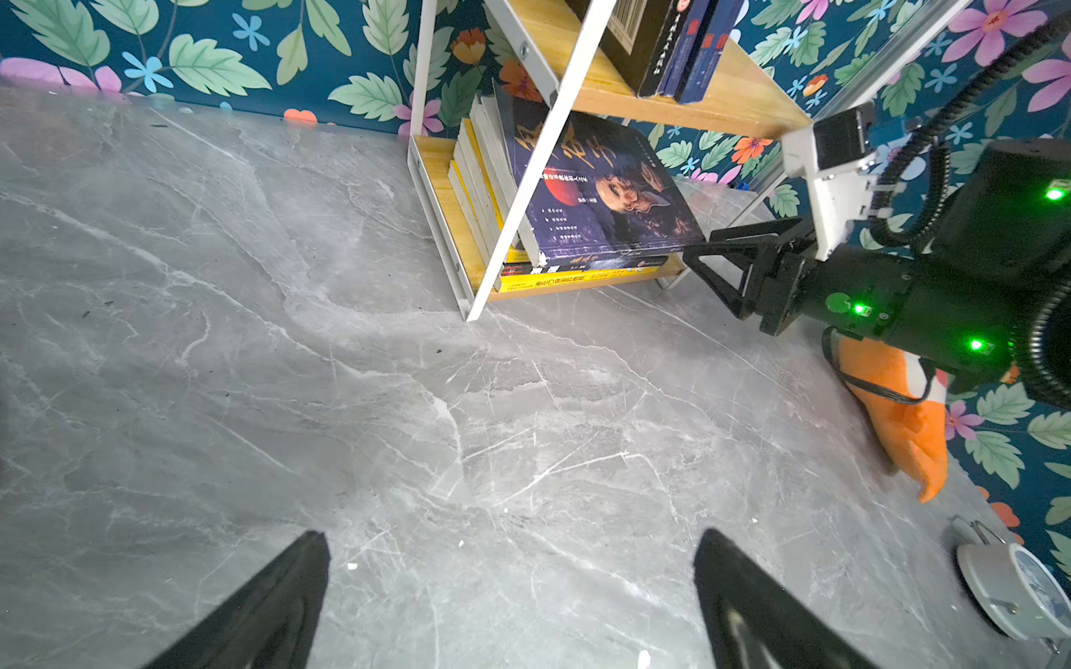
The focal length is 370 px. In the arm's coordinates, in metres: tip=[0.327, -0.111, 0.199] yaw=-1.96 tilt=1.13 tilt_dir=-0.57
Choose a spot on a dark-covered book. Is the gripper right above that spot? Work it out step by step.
Dark-covered book: at (608, 207)
Where the gripper would land: (407, 602)
Offset right in the picture ≈ 0.121 m
Offset up in the picture ≈ 0.277 m
Picture right, in the arm's axes = (cos(yaw), sin(yaw)) = (cos(-1.96), sin(-1.96)) = (-0.379, -0.925)
Picture up, in the arm's axes = (-sin(yaw), cos(yaw)) = (0.925, -0.379)
Move = offset right × picture right + offset up × picture up = 0.121 × (-0.379, -0.925) + 0.277 × (0.925, -0.379) = (0.210, -0.217) m
Goal = tip + move = (0.327, -0.111) + (0.210, -0.217) = (0.537, -0.328) m
Length of the move = √(0.210² + (-0.217)²) = 0.302 m
Lined up (within 0.02 m)? 0.302 ≥ 0.02, so no
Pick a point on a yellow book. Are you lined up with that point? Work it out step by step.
Yellow book: at (522, 282)
Where the gripper would land: (407, 602)
Offset right in the picture ≈ 0.059 m
Offset up in the picture ≈ 0.224 m
Picture right, in the arm's axes = (cos(yaw), sin(yaw)) = (cos(-1.96), sin(-1.96)) = (-0.379, -0.925)
Picture up, in the arm's axes = (-sin(yaw), cos(yaw)) = (0.925, -0.379)
Move = offset right × picture right + offset up × picture up = 0.059 × (-0.379, -0.925) + 0.224 × (0.925, -0.379) = (0.185, -0.139) m
Goal = tip + move = (0.327, -0.111) + (0.185, -0.139) = (0.512, -0.250) m
Length of the move = √(0.185² + (-0.139)²) = 0.231 m
Lined up (within 0.02 m)? 0.231 ≥ 0.02, so no
